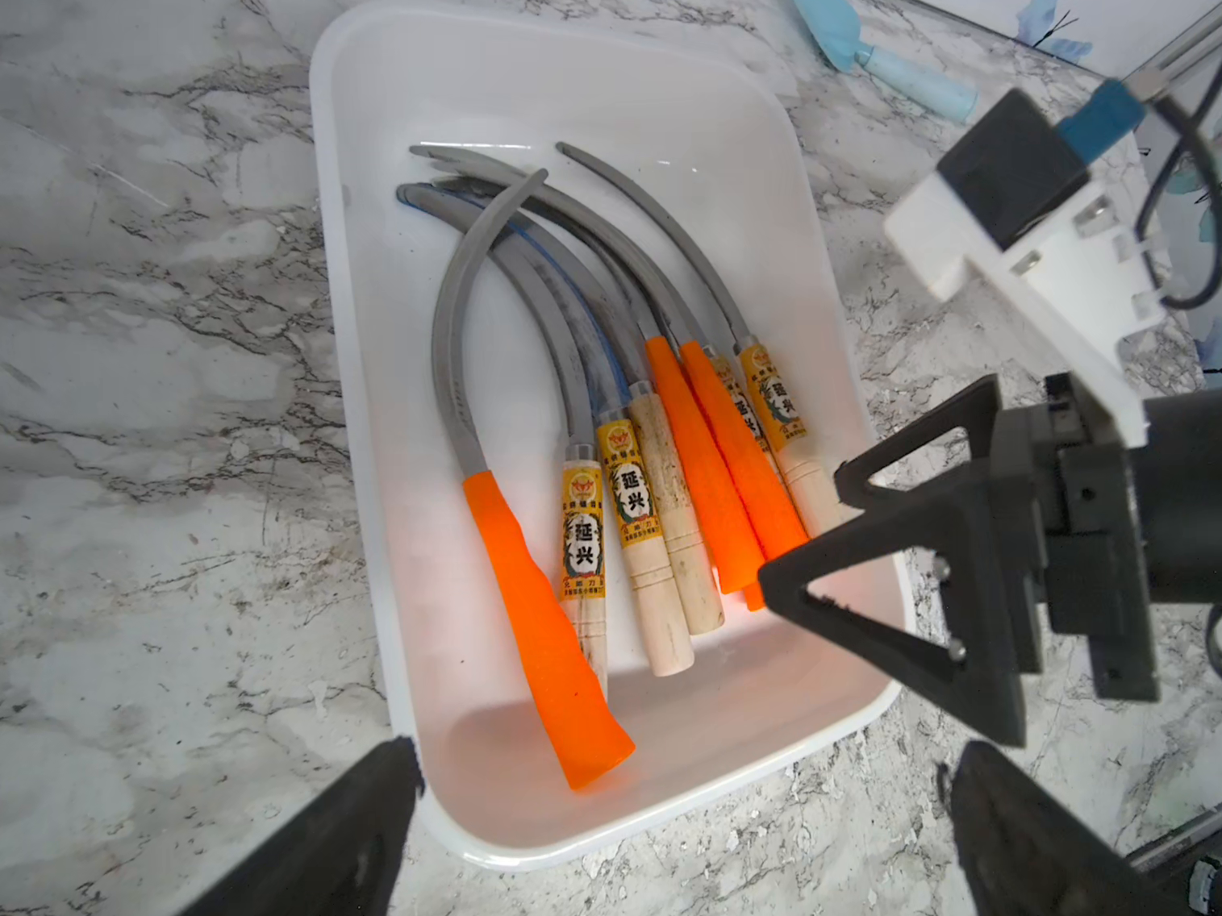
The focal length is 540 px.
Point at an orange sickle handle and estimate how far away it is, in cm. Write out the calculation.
Pixel: (588, 738)
Opposite edges: (476, 474), (605, 772)
Size in the image = sqrt((605 - 476)**2 + (772 - 474)**2) = 325 px
Real size ~ 14.3 cm
Depth = focal length * real size / size in the image = 540 * 14.3 / 325 = 23.8 cm
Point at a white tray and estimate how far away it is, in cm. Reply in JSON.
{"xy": [421, 72], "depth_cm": 27.4}
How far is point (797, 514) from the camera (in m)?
0.32
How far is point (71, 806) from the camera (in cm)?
20.7
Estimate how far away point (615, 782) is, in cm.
23.7
